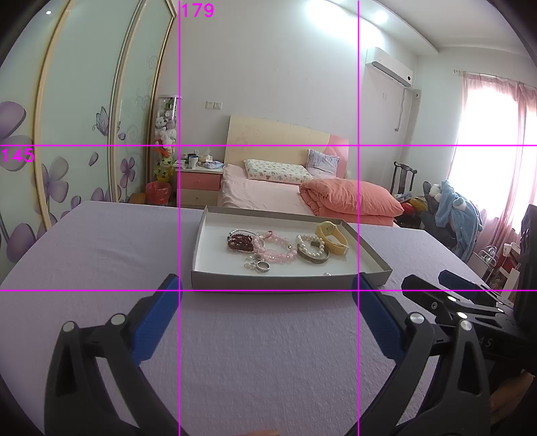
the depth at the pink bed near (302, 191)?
about 5.6 feet
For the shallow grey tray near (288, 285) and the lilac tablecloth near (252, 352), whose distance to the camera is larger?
the shallow grey tray
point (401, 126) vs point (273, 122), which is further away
point (401, 126)
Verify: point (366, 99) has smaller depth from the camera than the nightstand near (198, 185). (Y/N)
N
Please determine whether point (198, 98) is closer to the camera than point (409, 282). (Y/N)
N
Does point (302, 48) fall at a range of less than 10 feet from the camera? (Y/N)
Y
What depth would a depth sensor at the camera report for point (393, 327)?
about 0.2 feet
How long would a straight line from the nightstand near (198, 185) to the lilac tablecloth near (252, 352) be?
about 6.3 feet
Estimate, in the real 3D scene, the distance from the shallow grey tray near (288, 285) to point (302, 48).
about 8.5 feet
